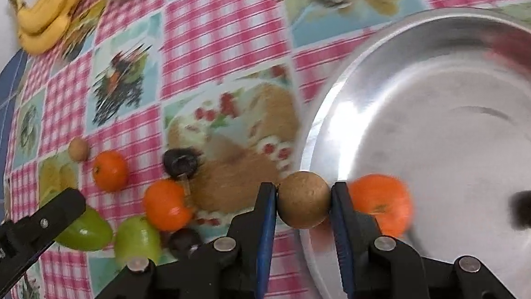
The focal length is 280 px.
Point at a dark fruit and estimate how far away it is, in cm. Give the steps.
Location: (179, 162)
Edge pixels: (180, 148), (181, 177)
Apparent size = sqrt((181 - 180)^2 + (177 - 148)^2) = 29 px
Real size ≈ 2.0 cm
Depth = focal length * real size / apparent size = 280 * 2.0 / 29 = 19.3 cm
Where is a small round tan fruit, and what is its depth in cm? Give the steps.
Location: (302, 191)
Edge pixels: (303, 171), (303, 228)
Apparent size = 228 - 171 = 57 px
Real size ≈ 2.6 cm
Depth = focal length * real size / apparent size = 280 * 2.6 / 57 = 12.8 cm
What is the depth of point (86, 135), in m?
0.248
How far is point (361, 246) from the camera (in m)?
0.081
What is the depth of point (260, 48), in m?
0.227
